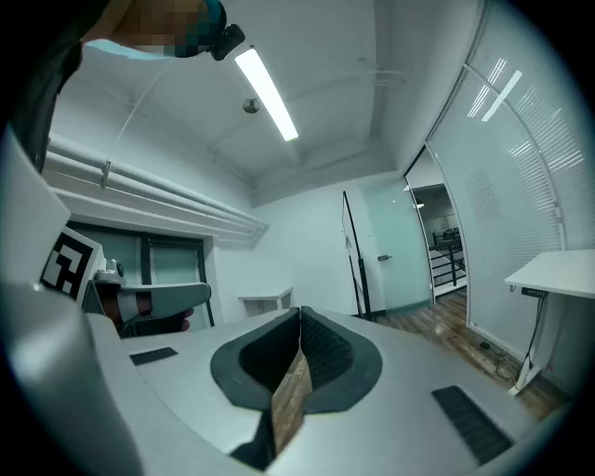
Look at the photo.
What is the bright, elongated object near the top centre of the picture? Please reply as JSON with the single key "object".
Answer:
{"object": "ceiling light"}
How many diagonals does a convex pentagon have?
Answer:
Five diagonals
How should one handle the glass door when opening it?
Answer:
Gently, using its handle
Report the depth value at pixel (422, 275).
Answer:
1.90 m
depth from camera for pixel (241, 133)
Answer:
1.96 m
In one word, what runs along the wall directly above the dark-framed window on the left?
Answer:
Pipes
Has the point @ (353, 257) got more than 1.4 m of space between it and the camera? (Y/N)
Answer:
Y
